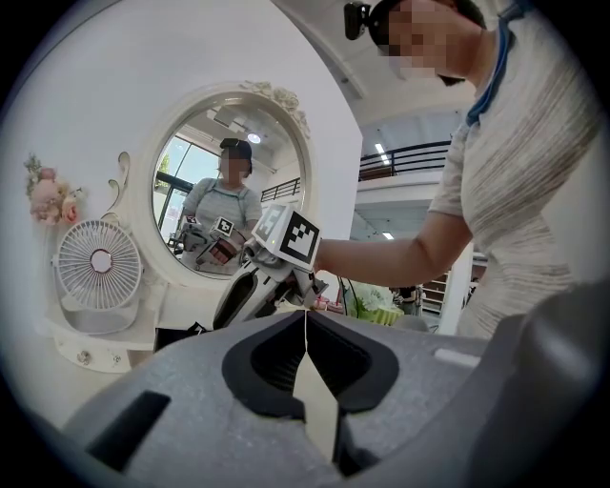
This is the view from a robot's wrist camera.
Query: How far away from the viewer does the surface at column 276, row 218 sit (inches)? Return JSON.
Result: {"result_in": 6.8}
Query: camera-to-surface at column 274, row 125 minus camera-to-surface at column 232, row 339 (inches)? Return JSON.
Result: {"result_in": 14.8}
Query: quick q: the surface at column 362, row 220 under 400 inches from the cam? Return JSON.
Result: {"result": true}
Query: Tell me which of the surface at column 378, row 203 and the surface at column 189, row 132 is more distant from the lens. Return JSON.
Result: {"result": "surface at column 378, row 203"}
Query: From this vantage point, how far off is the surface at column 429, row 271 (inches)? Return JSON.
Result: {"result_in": 8.2}
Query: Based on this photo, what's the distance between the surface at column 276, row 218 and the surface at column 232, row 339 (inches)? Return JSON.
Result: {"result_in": 5.4}
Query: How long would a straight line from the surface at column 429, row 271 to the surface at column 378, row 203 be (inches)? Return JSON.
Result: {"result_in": 108.0}
